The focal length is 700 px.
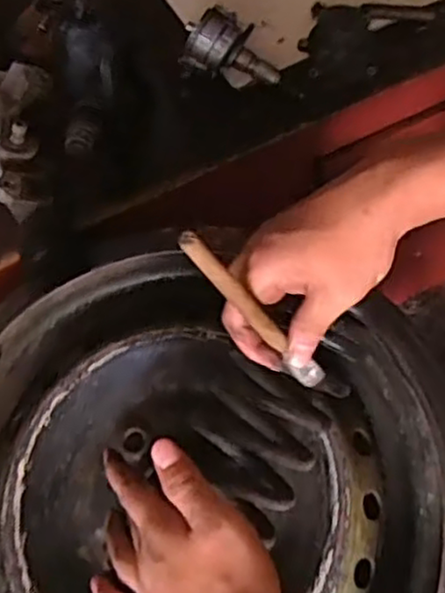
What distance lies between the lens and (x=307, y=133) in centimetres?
87.9

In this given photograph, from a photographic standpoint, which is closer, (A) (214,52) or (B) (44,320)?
(B) (44,320)

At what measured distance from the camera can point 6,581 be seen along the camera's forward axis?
53.5cm

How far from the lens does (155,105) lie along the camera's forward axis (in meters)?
0.93

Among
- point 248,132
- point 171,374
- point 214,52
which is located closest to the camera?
point 171,374

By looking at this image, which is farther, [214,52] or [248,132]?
[248,132]

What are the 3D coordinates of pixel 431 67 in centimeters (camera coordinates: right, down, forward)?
(27.5, -30.3, 87.6)

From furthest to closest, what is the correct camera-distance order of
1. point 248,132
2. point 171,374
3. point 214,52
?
point 248,132
point 214,52
point 171,374

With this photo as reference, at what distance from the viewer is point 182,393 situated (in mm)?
602

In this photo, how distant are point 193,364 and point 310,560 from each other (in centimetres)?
17.0

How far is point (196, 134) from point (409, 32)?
0.32 m

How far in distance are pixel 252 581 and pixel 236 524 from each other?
0.092 feet

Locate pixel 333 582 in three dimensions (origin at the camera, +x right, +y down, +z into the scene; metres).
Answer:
(0.078, 0.191, 0.516)

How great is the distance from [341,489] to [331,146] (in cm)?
51.3

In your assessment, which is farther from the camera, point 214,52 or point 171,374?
point 214,52

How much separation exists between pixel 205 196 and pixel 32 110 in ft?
0.86

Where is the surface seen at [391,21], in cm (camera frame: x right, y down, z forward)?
(23.0, -37.3, 89.5)

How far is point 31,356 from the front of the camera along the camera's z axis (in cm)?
60.9

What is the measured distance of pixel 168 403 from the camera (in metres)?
0.60

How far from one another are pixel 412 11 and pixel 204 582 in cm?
79.1

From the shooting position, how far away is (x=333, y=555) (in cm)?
51.8

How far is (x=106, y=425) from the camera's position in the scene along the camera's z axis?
0.59 metres

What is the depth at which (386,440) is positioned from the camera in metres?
0.57
